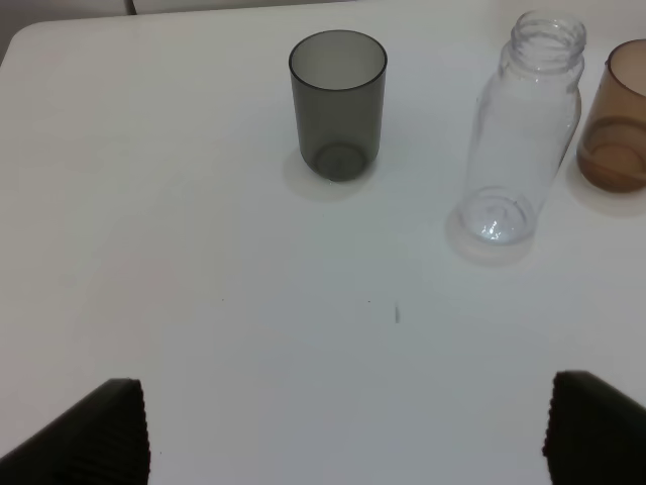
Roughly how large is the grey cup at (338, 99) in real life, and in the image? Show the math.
Physical size ≈ 10.9 cm
Edges: (338, 30), (338, 180)
Size in pixels = 180 - 30 = 150 px
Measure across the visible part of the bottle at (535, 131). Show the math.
Physical size ≈ 5.8 cm
Edges: (477, 108), (568, 145)
Size in pixels = sqrt((568 - 477)^2 + (145 - 108)^2) = 98 px
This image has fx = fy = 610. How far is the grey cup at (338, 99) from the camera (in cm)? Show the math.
Depth = focal length * physical size / size in pixels = 610 * 10.9 / 150 = 44.3 cm
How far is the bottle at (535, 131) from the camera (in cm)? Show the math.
Depth = focal length * physical size / size in pixels = 610 * 5.8 / 98 = 36.1 cm
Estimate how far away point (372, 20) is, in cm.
62.4
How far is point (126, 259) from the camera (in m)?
0.442
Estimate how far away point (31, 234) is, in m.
0.460
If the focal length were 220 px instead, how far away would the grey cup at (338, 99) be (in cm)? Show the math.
Depth = focal length * physical size / size in pixels = 220 * 10.9 / 150 = 16.0 cm
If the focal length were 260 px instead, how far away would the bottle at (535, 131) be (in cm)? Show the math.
Depth = focal length * physical size / size in pixels = 260 * 5.8 / 98 = 15.4 cm
